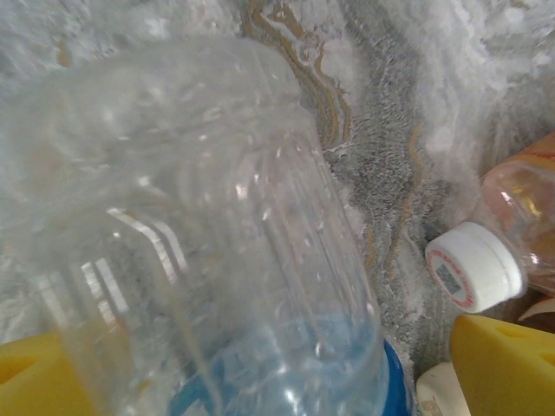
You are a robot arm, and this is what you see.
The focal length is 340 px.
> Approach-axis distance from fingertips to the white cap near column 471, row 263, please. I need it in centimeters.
Close to 2.7 cm.
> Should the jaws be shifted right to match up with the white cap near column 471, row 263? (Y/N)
Y
